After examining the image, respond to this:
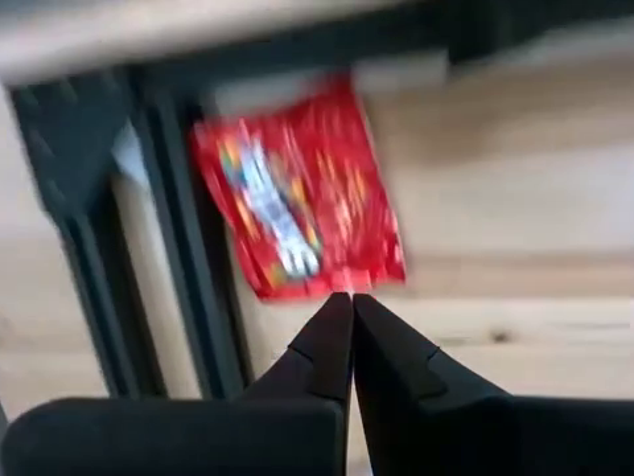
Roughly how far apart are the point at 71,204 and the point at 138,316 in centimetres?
6.4

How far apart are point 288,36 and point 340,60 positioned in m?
0.02

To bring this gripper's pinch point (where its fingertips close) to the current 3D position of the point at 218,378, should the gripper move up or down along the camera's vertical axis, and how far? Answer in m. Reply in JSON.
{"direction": "down", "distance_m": 0.046}

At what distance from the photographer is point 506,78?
147 millimetres

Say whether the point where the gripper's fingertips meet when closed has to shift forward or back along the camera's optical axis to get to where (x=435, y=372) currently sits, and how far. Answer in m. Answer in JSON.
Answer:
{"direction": "back", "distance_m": 0.043}

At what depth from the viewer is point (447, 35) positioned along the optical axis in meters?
0.13

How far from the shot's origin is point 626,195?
14.8 cm

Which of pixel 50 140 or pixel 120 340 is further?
pixel 120 340

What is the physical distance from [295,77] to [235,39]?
0.02 meters

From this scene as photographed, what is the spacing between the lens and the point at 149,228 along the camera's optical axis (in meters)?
0.20

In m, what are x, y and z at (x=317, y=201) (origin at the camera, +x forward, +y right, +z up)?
(0.169, 0.000, 0.014)

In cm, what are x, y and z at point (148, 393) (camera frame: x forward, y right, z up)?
(21.8, -8.7, -8.0)

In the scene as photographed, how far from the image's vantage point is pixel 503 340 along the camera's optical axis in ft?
0.57

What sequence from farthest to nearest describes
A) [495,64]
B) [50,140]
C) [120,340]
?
[120,340], [50,140], [495,64]

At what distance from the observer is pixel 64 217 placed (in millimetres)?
187

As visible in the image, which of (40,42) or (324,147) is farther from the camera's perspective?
(40,42)

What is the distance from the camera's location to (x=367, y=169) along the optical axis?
162 millimetres

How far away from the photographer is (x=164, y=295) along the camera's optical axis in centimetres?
21.2

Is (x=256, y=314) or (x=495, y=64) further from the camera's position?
(x=256, y=314)

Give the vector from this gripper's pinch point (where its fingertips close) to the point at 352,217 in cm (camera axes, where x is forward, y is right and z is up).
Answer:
(6.1, 0.4, 2.8)

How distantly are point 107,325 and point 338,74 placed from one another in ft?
0.52

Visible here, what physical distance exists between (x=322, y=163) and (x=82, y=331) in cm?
17.0

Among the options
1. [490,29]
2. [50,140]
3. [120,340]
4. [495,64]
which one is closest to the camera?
[490,29]

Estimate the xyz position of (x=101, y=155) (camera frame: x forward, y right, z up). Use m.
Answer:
(0.172, -0.087, 0.033)

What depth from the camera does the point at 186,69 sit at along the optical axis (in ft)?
0.51

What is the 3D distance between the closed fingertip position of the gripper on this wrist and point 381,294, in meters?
0.08

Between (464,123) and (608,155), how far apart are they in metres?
0.05
